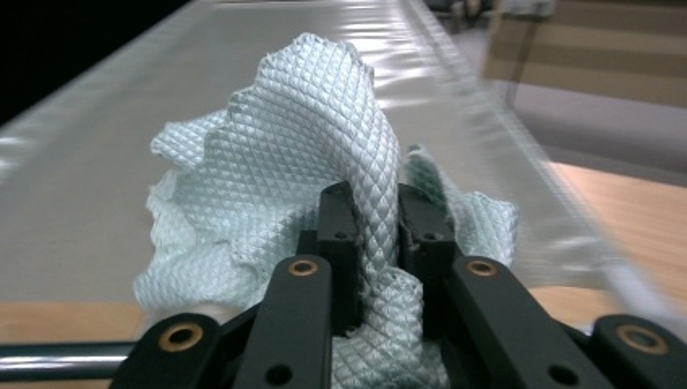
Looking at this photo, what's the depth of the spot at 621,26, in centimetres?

Roughly 121.4 centimetres

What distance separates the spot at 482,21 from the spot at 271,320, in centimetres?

Roughly 381.9 centimetres

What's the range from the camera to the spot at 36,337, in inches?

Roughly 12.0 inches

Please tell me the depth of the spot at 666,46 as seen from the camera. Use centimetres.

Roughly 119.9 centimetres

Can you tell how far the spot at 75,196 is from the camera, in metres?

Roughly 0.451 metres

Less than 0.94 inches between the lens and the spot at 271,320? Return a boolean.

False

